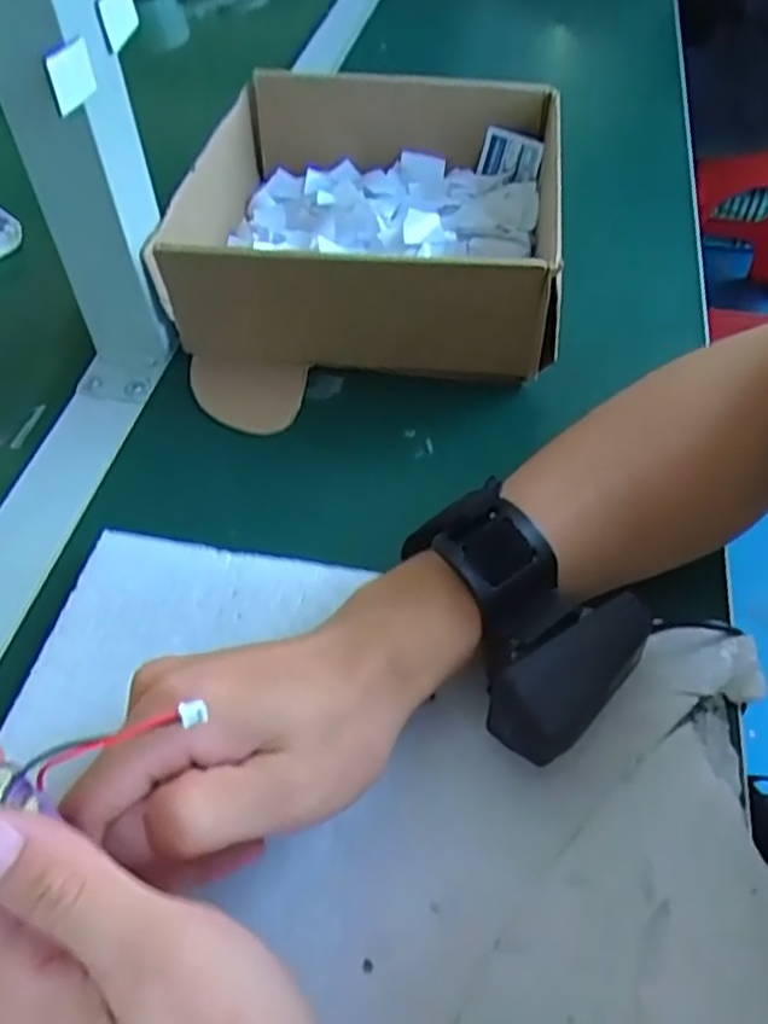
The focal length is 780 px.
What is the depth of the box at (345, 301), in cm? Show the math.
Edges: (144, 251), (562, 251)
True span: about 25.8 cm
Apparent span = 562 - 144 = 418 px
Depth = focal length * true span / apparent span = 780 * 25.8 / 418 = 48.1 cm
